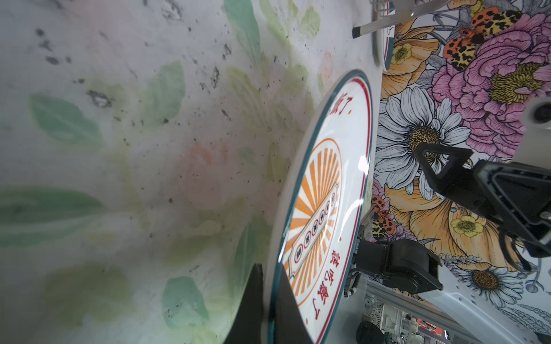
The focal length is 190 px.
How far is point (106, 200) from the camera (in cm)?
8.4
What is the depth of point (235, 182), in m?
0.14
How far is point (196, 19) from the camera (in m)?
0.11
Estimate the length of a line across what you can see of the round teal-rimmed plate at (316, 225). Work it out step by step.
True span ≈ 11.9 cm
Edge pixels: (297, 306), (352, 70)
Span in pixels = √((352 − 297)² + (306 − 70)²) = 242 px
